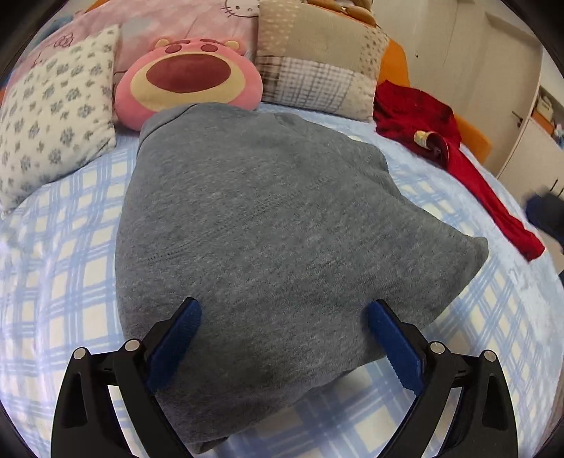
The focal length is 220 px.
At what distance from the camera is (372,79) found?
0.46m

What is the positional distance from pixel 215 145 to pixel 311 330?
149 millimetres

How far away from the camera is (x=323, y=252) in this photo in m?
0.12

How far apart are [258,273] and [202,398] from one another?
7.2 centimetres

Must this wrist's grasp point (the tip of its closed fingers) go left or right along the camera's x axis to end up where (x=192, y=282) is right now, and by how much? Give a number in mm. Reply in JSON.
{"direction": "left", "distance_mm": 48}

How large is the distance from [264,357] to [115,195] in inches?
10.65

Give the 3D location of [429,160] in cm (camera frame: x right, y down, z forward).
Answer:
(37.5, -21.5, 44.2)

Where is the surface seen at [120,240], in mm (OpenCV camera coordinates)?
(-113, -2, 118)

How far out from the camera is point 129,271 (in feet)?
0.34

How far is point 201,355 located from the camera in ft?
0.30

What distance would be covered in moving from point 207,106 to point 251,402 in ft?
0.85

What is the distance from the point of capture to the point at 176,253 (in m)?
0.11

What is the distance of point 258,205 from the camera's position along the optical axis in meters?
0.13

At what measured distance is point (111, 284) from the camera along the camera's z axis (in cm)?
13.5

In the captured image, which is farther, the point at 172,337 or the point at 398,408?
the point at 398,408

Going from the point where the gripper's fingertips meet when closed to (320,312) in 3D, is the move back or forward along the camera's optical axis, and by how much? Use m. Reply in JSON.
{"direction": "back", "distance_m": 0.023}

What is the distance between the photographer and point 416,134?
1.383ft

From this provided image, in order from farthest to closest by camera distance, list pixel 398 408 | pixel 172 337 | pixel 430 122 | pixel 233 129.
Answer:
1. pixel 430 122
2. pixel 233 129
3. pixel 398 408
4. pixel 172 337

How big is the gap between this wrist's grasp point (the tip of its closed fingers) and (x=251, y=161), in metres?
0.10

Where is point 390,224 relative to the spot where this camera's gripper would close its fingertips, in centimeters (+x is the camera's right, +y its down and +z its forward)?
(7.0, -4.7, 0.2)

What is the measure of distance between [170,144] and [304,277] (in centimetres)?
15.6

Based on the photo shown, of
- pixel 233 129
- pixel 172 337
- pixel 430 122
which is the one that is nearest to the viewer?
pixel 172 337

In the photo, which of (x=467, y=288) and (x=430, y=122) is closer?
(x=467, y=288)

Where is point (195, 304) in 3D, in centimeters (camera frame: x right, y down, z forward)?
(-4.4, 3.0, 9.6)

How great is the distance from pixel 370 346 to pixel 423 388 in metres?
0.06

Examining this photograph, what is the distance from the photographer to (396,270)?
121 mm
